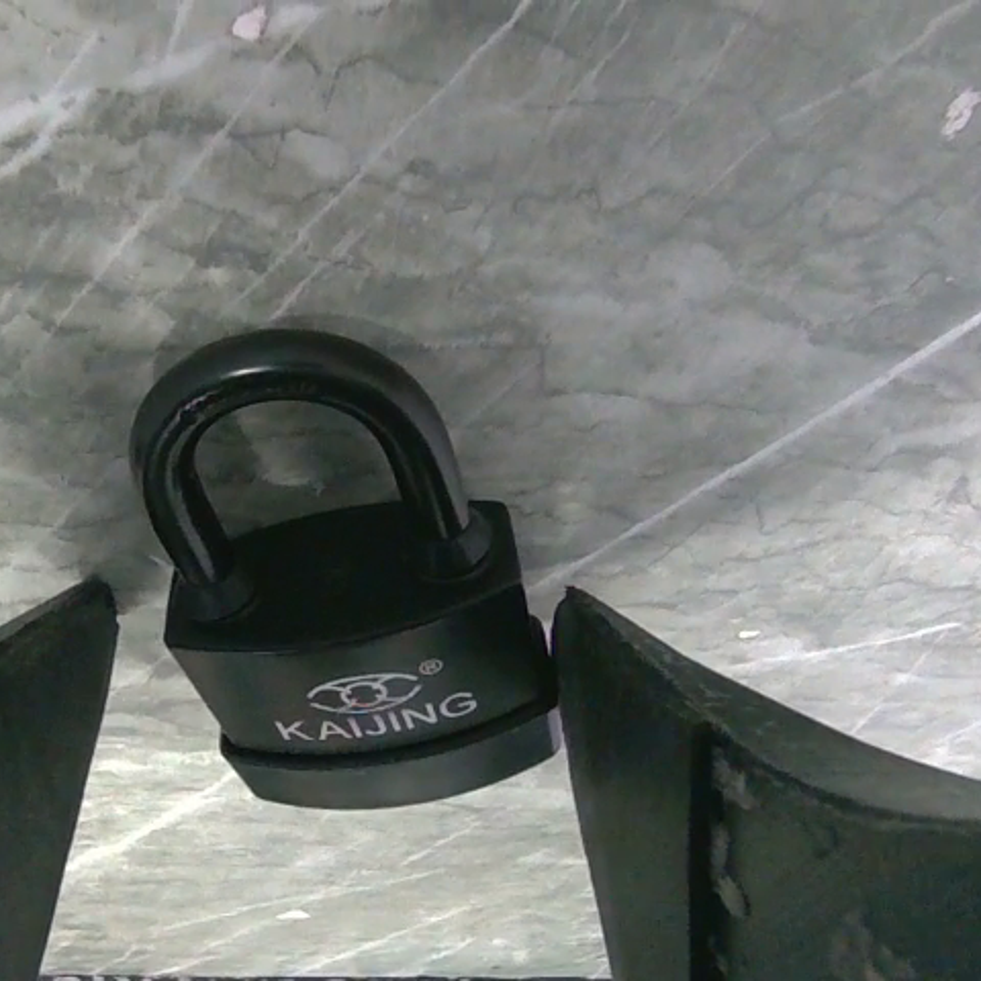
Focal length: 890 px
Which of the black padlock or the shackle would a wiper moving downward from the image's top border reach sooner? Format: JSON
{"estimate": "the shackle"}
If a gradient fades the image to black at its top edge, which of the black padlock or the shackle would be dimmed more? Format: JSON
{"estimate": "the shackle"}
